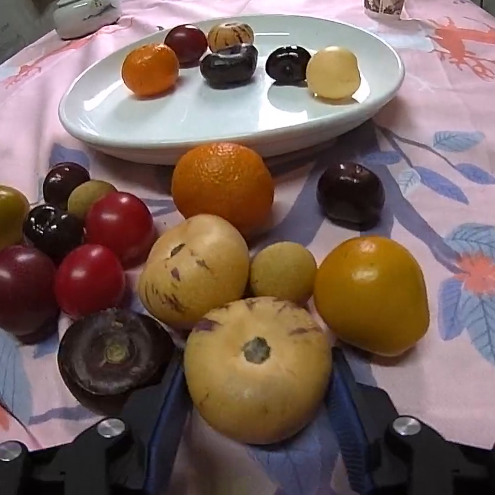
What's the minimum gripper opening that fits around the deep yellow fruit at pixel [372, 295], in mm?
about 37 millimeters

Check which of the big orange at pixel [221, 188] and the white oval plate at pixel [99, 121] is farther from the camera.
the white oval plate

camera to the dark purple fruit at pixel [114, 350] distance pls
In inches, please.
about 4.5 inches

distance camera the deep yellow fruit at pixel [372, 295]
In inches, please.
about 4.2 inches

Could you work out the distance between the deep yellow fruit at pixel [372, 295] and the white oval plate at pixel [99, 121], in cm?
about 23.3 centimeters

